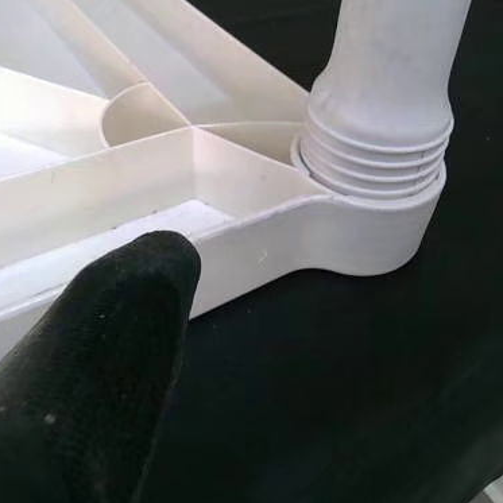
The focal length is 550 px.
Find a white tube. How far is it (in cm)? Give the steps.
Position in the image: (378, 128)
Edge pixels: (341, 6), (458, 34)
Size in pixels = sqrt((458 - 341)^2 + (34 - 6)^2) = 120 px
Physical size ≈ 3.8 cm
Distance from the camera = focal length * physical size / size in pixels = 550 * 3.8 / 120 = 17.4 cm
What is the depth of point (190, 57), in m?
0.289
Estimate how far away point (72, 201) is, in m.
0.176
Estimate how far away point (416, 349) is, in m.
0.183
